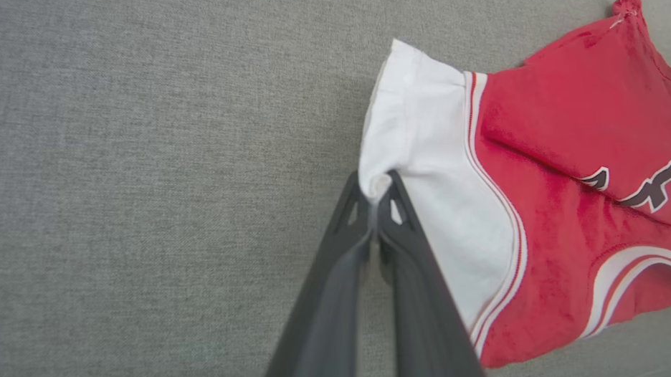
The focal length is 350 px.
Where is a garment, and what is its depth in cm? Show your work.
Position in the image: (593, 203)
Edges: (544, 49), (609, 323)
Size in pixels = √((609 - 544)² + (323 - 49)²) = 282 px
True size ≈ 19.8 cm
Distance = focal length × true size / size in pixels = 350 × 19.8 / 282 = 24.6 cm
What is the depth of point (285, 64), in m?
0.197
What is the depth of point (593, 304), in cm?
20.2
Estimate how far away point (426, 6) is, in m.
0.251
